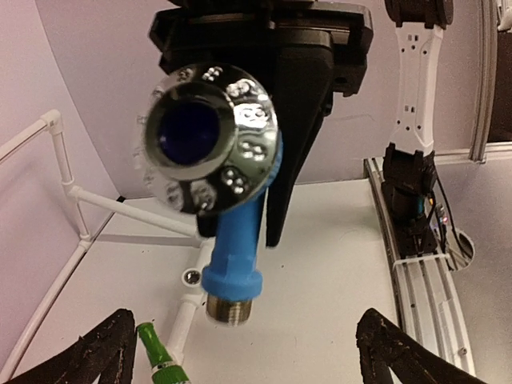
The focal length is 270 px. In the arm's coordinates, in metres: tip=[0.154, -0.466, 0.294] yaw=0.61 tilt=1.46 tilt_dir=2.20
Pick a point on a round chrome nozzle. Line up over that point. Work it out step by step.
Round chrome nozzle: at (210, 138)
Going straight down, the gripper lands at: (250, 324)
Error right in the image: about 0.008 m (as if seen from straight overhead; perspective puts the point's pixel left of the landing spot)
Error up in the image: about 0.003 m
Image right, in the arm's axes = (cos(yaw), sin(yaw)) = (cos(0.61), sin(0.61)) = (0.820, 0.573)
Image up, in the arm's axes = (-sin(yaw), cos(yaw)) = (-0.573, 0.820)
Move = error right * image right + error up * image up = 0.008 * (0.820, 0.573) + 0.003 * (-0.573, 0.820) = (0.005, 0.007) m
New position = tip + move = (0.154, -0.466) + (0.005, 0.007) = (0.159, -0.459) m
Distance to move = sqrt(0.005^2 + 0.007^2) = 0.009 m
Lined up before the move (within 0.02 m)? 0.009 < 0.02, so yes
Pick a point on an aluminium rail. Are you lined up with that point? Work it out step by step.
Aluminium rail: at (432, 280)
Going straight down, the gripper lands at: (250, 324)
Error right in the image: about 0.224 m
Error up in the image: about 0.157 m
Image right, in the arm's axes = (cos(yaw), sin(yaw)) = (cos(0.61), sin(0.61)) = (0.820, 0.573)
Image up, in the arm's axes = (-sin(yaw), cos(yaw)) = (-0.573, 0.820)
Move = error right * image right + error up * image up = 0.224 * (0.820, 0.573) + 0.157 * (-0.573, 0.820) = (0.094, 0.257) m
New position = tip + move = (0.154, -0.466) + (0.094, 0.257) = (0.248, -0.209) m
Distance to move = sqrt(0.094^2 + 0.257^2) = 0.274 m
Lined up (within 0.02 m)? 0.274 >= 0.02, so no
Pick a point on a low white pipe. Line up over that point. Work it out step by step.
Low white pipe: at (189, 308)
Going straight down, the gripper lands at: (250, 324)
Error right in the image: about -0.160 m
Error up in the image: about 0.188 m
Image right, in the arm's axes = (cos(yaw), sin(yaw)) = (cos(0.61), sin(0.61)) = (0.820, 0.573)
Image up, in the arm's axes = (-sin(yaw), cos(yaw)) = (-0.573, 0.820)
Move = error right * image right + error up * image up = -0.160 * (0.820, 0.573) + 0.188 * (-0.573, 0.820) = (-0.239, 0.062) m
New position = tip + move = (0.154, -0.466) + (-0.239, 0.062) = (-0.085, -0.404) m
Distance to move = sqrt((-0.239)^2 + 0.062^2) = 0.247 m
Lined up before the move (within 0.02 m)? 0.247 >= 0.02, so no
